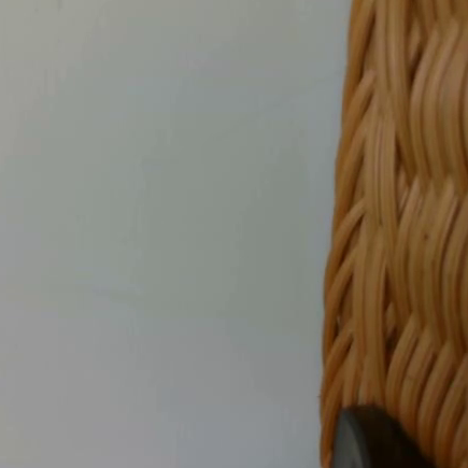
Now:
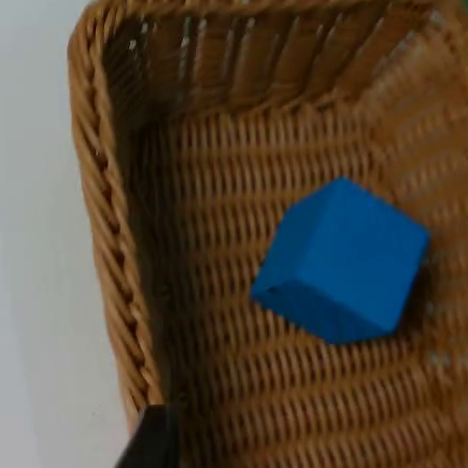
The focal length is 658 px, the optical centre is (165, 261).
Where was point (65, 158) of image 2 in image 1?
out of view
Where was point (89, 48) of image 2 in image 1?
out of view
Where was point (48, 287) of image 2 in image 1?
out of view
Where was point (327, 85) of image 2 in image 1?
out of view
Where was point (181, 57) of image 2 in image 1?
out of view
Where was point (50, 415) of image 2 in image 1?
out of view
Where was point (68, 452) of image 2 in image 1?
out of view
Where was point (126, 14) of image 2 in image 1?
out of view
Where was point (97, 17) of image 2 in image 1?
out of view
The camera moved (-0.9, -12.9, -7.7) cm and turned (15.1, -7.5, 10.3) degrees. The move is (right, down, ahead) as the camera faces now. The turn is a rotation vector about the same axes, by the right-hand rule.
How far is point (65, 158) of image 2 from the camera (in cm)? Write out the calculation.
Same point in image 1: out of view, so can't triangulate
Estimated depth ~ 32.3 cm
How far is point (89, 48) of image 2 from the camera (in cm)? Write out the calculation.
Same point in image 1: out of view, so can't triangulate
Estimated depth ~ 26.6 cm
